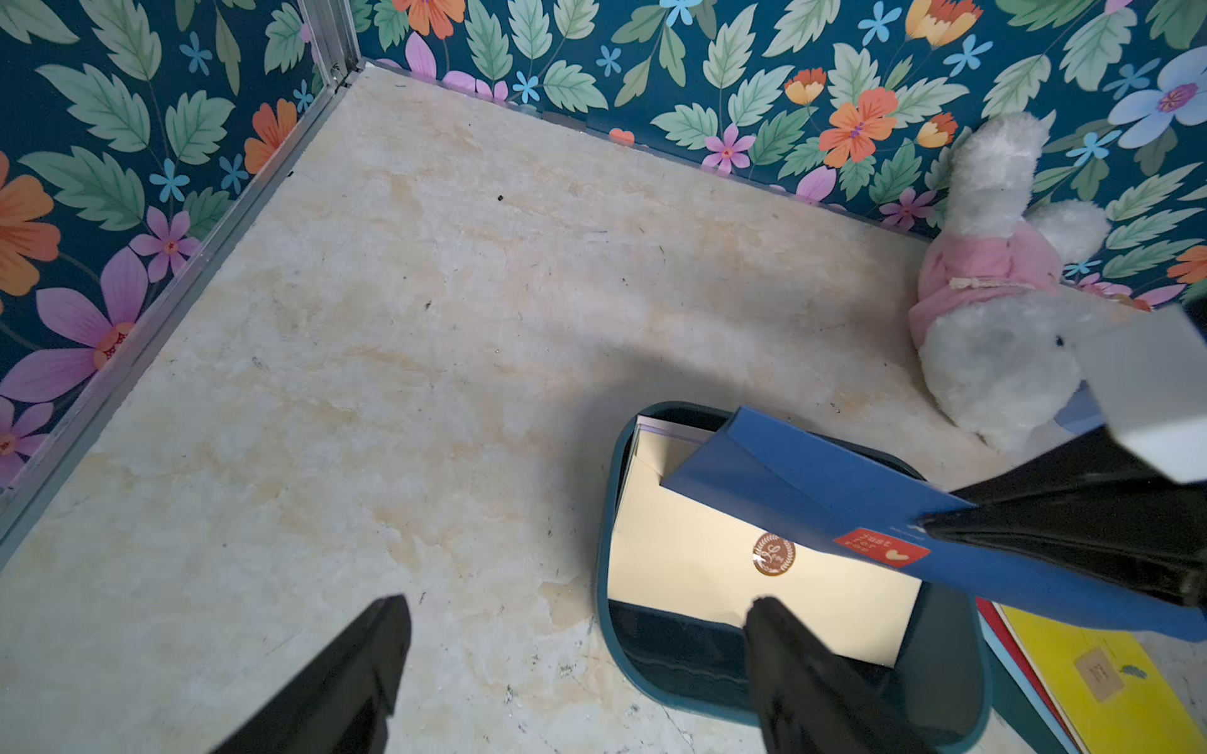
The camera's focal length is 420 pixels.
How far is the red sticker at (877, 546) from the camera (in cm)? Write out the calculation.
True span ≈ 3.9 cm
Edge pixels: (844, 535), (918, 560)
Apparent span = sqrt((918 - 844)^2 + (560 - 535)^2) = 78 px
Distance = focal length * true span / apparent span = 420 * 3.9 / 78 = 21.0 cm
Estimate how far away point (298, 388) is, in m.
0.312
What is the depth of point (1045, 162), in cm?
45.3
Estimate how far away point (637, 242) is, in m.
0.443
